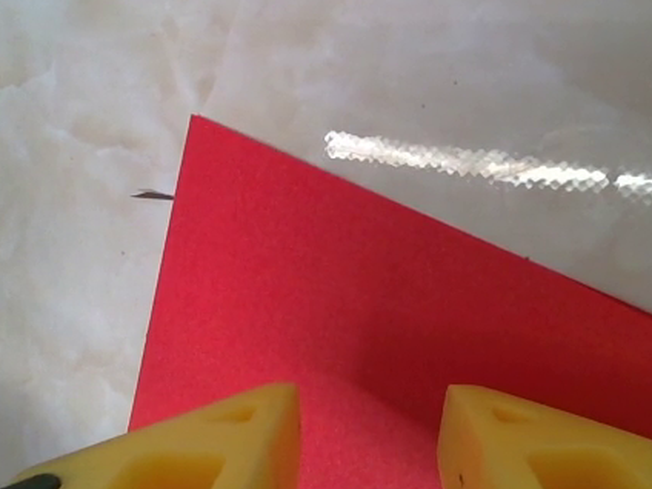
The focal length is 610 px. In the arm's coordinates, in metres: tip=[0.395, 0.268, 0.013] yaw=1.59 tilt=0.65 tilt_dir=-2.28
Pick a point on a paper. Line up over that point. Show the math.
Paper: at (343, 269)
Spot straight below the gripper: (395, 399)
Gap right in the picture ≈ -0.010 m
Gap up in the picture ≈ 0.021 m
Picture right, in the arm's axes = (cos(yaw), sin(yaw)) = (cos(1.59), sin(1.59)) = (-0.019, 1.000)
Picture up, in the arm's axes = (-sin(yaw), cos(yaw)) = (-1.000, -0.019)
Move = gap right · picture right + gap up · picture up = -0.010 · (-0.019, 1.000) + 0.021 · (-1.000, -0.019) = (-0.021, -0.010) m
Goal = tip + move = (0.395, 0.268) + (-0.021, -0.010) = (0.374, 0.258) m
Distance to move = √((-0.021)² + (-0.010)²) = 0.023 m
Lined up to begin with (within 0.02 m)? 0.023 ≥ 0.02, so no
